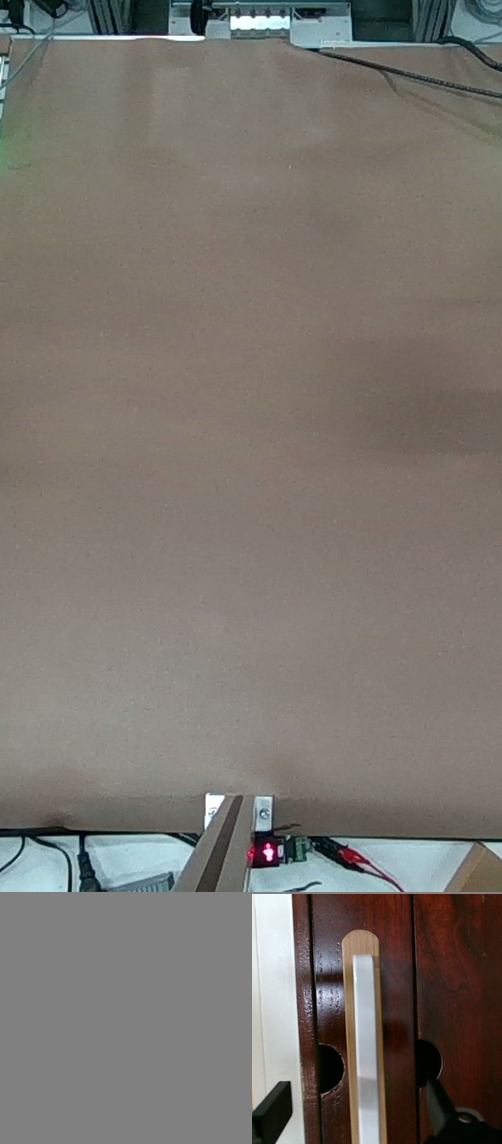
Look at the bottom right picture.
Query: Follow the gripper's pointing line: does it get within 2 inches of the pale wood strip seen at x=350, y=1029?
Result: yes
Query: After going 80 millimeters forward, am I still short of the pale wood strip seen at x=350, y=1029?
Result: no
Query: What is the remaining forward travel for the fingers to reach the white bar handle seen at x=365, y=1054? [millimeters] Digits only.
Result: 10
